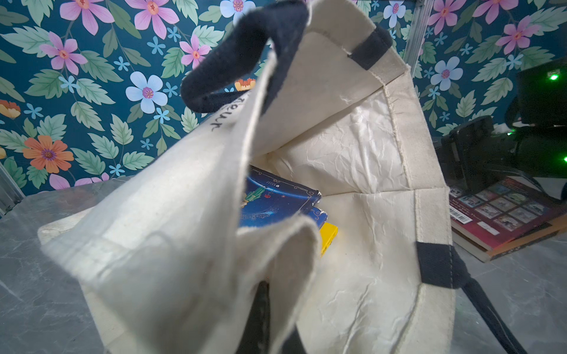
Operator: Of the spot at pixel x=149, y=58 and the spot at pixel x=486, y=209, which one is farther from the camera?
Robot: the spot at pixel x=149, y=58
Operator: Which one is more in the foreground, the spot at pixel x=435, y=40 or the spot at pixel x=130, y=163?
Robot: the spot at pixel x=130, y=163
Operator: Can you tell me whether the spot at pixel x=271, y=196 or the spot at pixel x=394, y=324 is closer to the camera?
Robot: the spot at pixel x=394, y=324
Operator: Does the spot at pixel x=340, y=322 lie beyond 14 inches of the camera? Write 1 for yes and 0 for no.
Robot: 0
